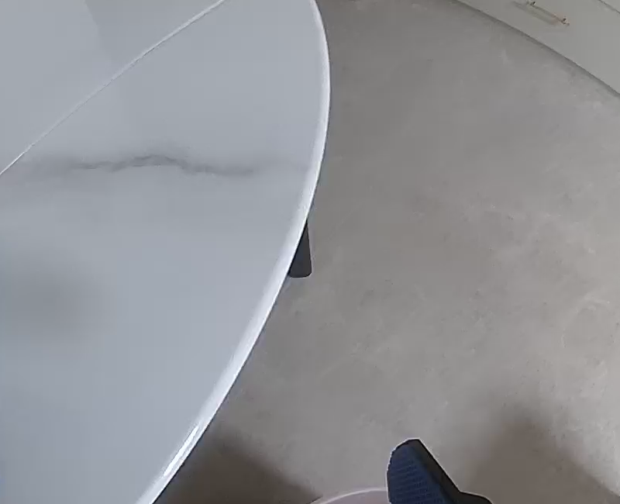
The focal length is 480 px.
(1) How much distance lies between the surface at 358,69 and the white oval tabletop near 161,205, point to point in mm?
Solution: 1353 mm.
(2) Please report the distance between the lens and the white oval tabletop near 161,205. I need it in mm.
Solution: 277 mm.
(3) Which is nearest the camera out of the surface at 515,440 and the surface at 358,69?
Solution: The surface at 515,440.
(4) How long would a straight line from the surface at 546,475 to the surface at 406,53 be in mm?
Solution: 1312 mm.
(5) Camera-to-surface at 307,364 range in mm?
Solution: 995 mm.
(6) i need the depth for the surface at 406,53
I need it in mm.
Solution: 1529 mm.
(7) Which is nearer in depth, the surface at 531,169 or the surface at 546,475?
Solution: The surface at 546,475.
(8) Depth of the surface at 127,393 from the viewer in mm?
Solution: 220 mm.
